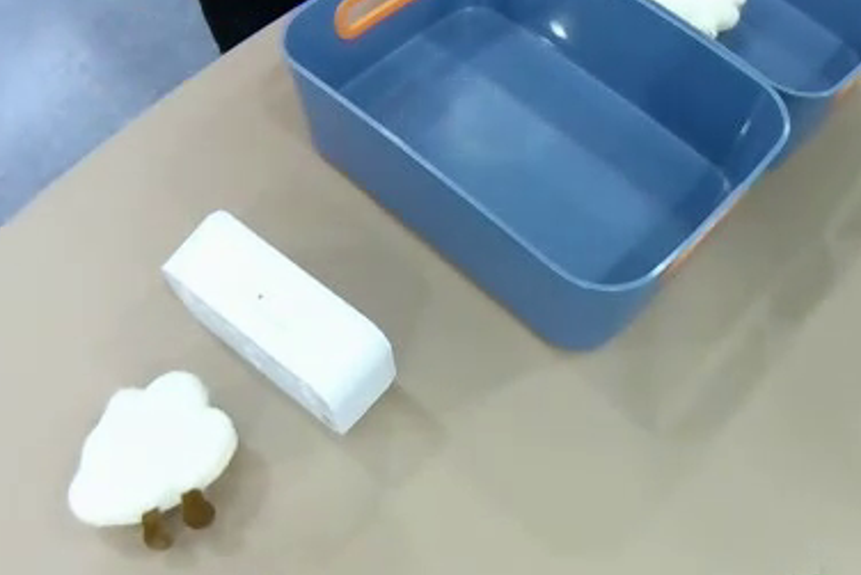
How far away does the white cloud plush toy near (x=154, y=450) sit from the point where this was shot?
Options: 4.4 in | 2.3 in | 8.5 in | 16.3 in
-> 16.3 in
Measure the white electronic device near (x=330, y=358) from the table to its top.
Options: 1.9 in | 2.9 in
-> 2.9 in
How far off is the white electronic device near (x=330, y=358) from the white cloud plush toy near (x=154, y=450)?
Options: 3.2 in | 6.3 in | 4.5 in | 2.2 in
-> 4.5 in
